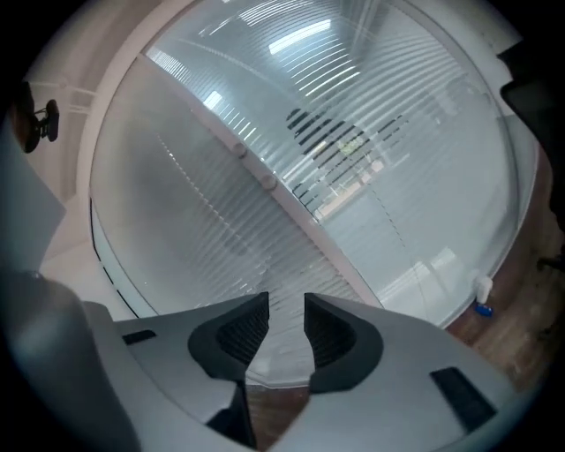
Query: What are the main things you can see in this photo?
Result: A large pale, partly see-through ribbed panel, a wooden-looking floor, a small white and blue object, and the gripper's two grey and black fingers.
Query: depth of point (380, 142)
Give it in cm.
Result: 22.7 centimeters
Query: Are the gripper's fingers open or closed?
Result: They are slightly open, with a gap between their black tips.
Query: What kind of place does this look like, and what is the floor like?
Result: It looks like an indoor room with a brown floor that looks like wood.
